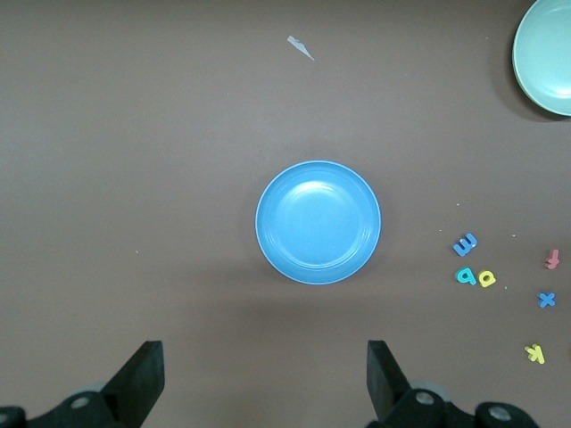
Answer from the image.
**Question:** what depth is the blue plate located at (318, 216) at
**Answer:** about 56.2 cm

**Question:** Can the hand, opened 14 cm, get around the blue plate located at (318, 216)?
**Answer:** no

